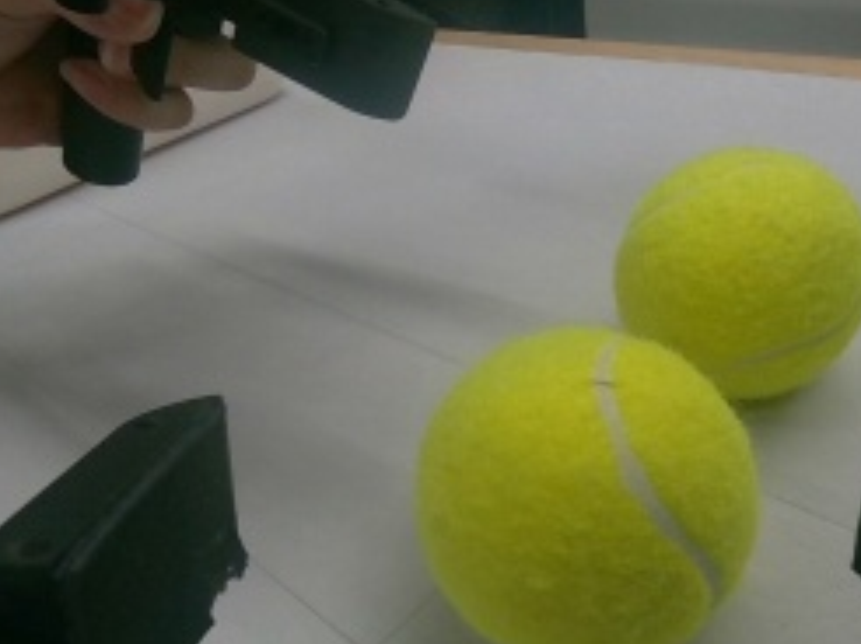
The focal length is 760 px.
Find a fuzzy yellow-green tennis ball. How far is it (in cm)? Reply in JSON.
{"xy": [586, 460], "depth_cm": 12.4}
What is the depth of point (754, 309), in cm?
18.1
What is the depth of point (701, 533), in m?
0.126
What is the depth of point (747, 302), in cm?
18.1
